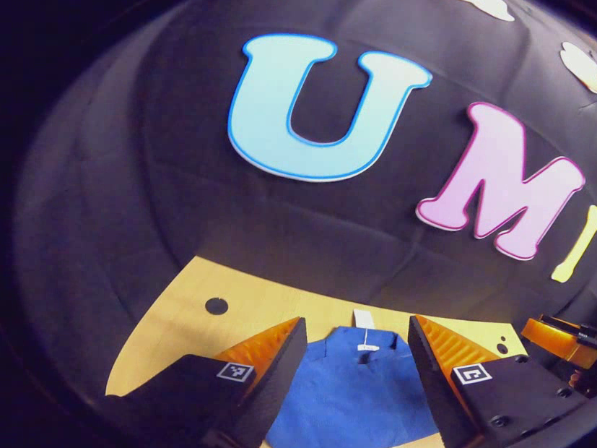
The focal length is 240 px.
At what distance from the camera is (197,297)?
0.54 metres

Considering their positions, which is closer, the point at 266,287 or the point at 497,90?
the point at 497,90

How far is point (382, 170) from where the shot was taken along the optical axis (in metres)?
0.38

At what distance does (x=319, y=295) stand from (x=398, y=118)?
52.1 centimetres

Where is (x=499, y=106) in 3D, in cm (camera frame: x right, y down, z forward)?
(34.0, -26.8, 24.9)

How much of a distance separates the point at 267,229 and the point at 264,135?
218 mm

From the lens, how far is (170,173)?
453 millimetres

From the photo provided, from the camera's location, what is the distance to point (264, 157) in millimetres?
403

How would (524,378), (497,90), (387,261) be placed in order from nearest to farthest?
(524,378), (497,90), (387,261)

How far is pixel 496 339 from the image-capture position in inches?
17.62

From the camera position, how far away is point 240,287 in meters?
0.59

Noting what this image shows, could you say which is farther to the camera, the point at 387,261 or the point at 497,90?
the point at 387,261

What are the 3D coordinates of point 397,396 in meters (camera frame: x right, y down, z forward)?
(0.164, 0.380, 0.297)

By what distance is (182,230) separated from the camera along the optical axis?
53.5 cm

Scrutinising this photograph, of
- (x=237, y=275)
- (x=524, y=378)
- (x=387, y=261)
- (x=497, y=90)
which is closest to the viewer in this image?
(x=524, y=378)

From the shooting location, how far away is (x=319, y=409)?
0.905 feet

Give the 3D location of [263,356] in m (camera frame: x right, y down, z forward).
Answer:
(-0.022, 0.072, 0.096)

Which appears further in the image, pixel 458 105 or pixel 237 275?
pixel 237 275

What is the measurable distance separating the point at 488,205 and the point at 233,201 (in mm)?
526

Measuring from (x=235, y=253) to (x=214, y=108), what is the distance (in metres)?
0.37

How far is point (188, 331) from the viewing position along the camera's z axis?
447 mm

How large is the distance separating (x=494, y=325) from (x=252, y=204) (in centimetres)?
86.8

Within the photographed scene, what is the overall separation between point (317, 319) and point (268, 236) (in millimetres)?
266
